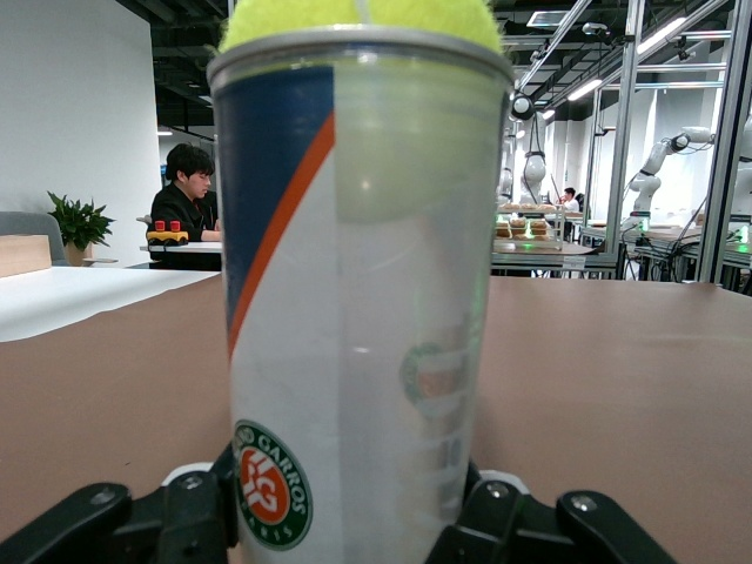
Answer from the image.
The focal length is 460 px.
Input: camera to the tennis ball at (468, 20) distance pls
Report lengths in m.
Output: I'd say 0.082 meters.
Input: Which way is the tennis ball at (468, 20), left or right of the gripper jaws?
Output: Right for the tennis ball at (468, 20).
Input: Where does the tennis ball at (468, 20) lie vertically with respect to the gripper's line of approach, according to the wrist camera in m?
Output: 0.117 meters up.
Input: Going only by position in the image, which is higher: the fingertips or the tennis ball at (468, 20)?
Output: In the image, the tennis ball at (468, 20) appears higher than the fingertips.
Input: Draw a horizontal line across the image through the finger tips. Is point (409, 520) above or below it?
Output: Point (409, 520) appears below the finger tips in the image.
